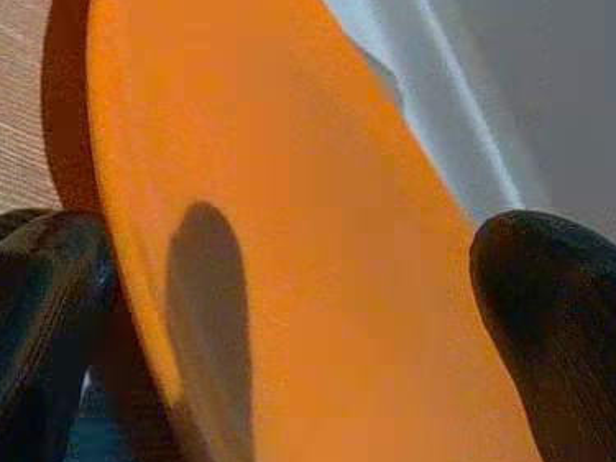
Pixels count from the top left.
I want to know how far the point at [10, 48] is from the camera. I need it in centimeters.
Roughly 11.1 centimeters.

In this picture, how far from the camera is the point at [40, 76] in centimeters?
Roughly 11.5 centimeters.

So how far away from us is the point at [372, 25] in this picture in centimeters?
Roughly 38.0 centimeters.

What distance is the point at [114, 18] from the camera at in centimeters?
Roughly 12.5 centimeters.

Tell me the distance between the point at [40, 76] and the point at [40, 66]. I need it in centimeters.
Roughly 0.2 centimeters.

